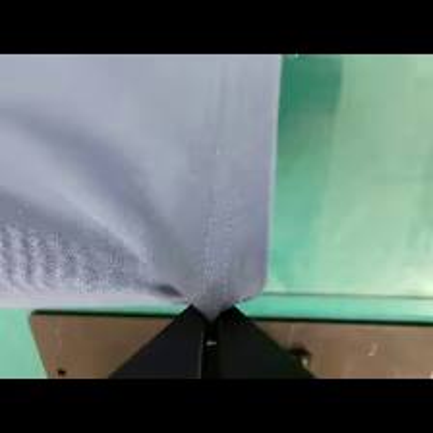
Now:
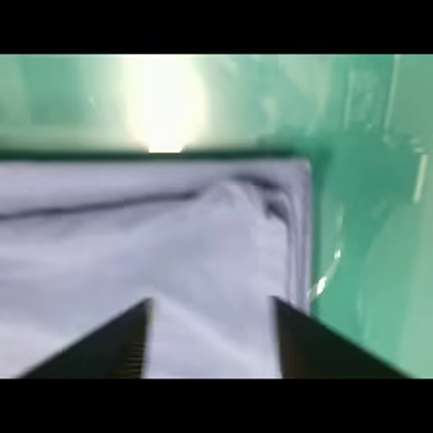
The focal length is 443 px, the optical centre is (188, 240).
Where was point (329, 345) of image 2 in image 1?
on the gripper
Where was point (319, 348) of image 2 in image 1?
on the gripper
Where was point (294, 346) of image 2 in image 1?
on the gripper
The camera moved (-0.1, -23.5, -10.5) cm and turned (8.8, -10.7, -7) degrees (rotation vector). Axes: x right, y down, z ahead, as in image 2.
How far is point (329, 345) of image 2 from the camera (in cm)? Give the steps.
In image 1: it moves with the camera, so can't triangulate
Estimated depth ≈ 12.1 cm
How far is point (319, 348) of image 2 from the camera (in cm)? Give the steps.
In image 1: it moves with the camera, so can't triangulate
Estimated depth ≈ 11.9 cm
